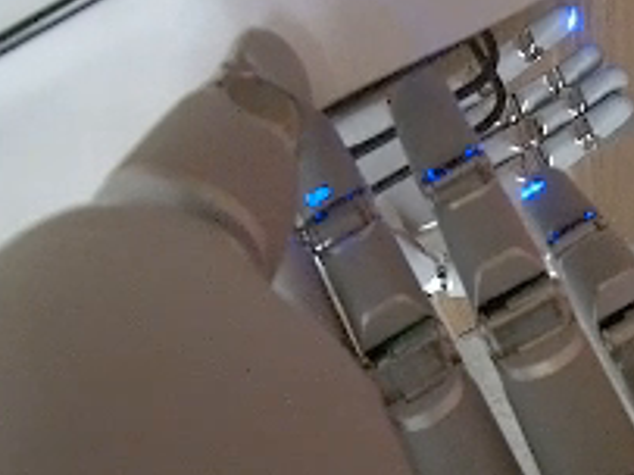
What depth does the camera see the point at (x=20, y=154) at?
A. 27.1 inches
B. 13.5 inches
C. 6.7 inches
C. 6.7 inches
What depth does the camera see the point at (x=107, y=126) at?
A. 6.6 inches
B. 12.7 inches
A. 6.6 inches
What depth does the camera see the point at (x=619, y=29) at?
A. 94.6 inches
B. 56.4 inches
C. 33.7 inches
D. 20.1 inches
D. 20.1 inches
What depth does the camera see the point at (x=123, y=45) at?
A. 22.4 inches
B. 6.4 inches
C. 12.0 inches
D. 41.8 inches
B. 6.4 inches
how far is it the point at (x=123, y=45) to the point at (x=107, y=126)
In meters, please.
0.016 meters
